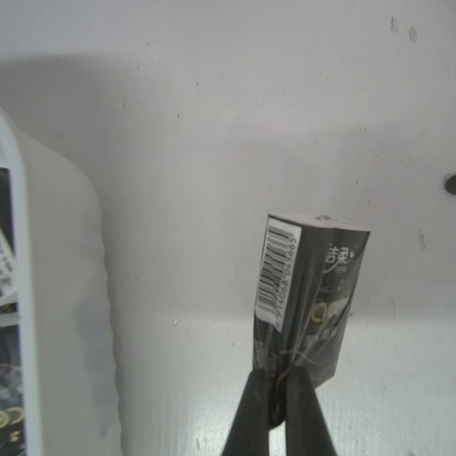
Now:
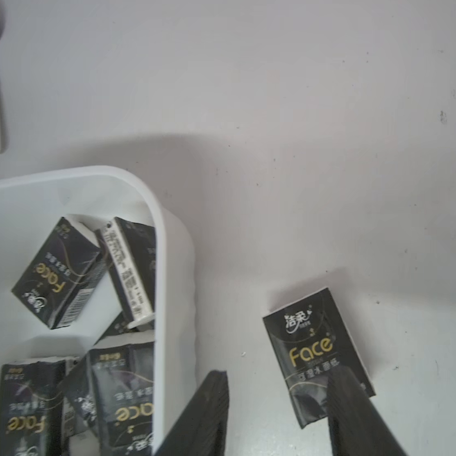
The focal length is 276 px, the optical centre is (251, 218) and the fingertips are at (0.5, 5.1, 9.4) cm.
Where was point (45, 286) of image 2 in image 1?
out of view
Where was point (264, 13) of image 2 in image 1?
out of view
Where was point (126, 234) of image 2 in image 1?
out of view
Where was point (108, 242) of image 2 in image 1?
out of view
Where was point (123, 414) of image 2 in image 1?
[0, 420]
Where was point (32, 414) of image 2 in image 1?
out of view
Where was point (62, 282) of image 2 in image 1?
out of view
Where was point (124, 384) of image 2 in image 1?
out of view
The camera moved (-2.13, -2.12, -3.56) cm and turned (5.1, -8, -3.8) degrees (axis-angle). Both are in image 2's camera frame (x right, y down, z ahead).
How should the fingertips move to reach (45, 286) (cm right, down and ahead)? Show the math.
Same point in image 1: out of view, so can't triangulate
Depth by eye ≈ 20.0 cm
Right of the camera ≈ -15.1 cm
Down from the camera ≈ 4.6 cm
Offset = (right, down, depth) − fingertips = (-15.1, 4.6, 20.0) − (0.5, 5.1, 9.4) = (-15.6, -0.5, 10.6) cm
Would closing now pinch that exact spot? no
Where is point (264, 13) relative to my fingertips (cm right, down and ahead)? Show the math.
Same point in image 1: out of view, so can't triangulate
Depth by eye ≈ 24.0 cm
Right of the camera ≈ 1.1 cm
Down from the camera ≈ -16.6 cm
Offset = (right, down, depth) − fingertips = (1.1, -16.6, 24.0) − (0.5, 5.1, 9.4) = (0.6, -21.7, 14.6) cm
Would closing now pinch that exact spot? no
